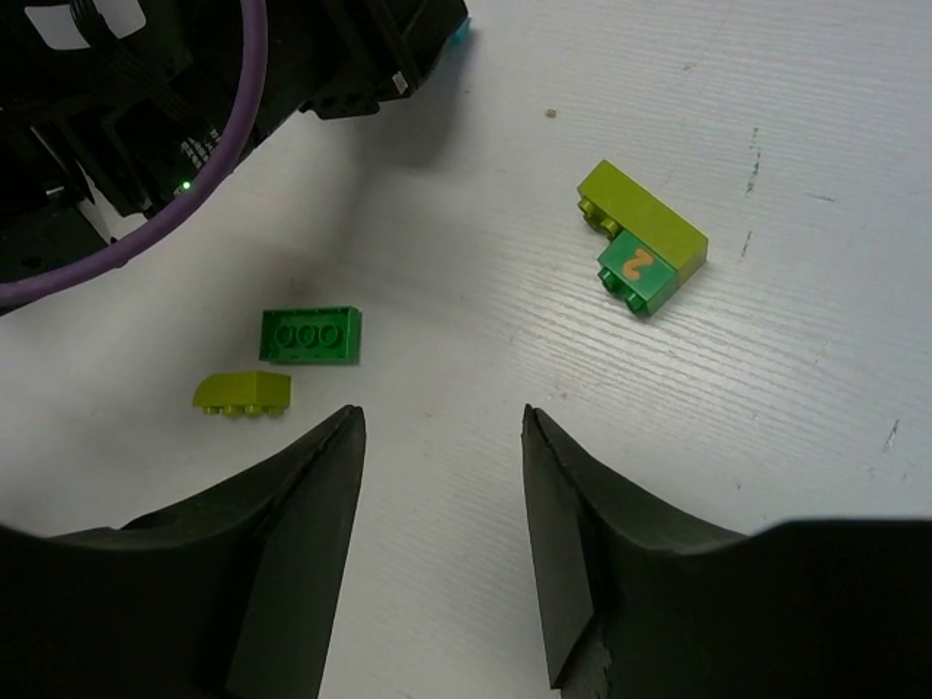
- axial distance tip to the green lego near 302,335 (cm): 14.8
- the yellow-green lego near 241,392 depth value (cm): 32.7
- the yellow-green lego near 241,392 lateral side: left
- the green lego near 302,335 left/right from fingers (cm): left by 9.5
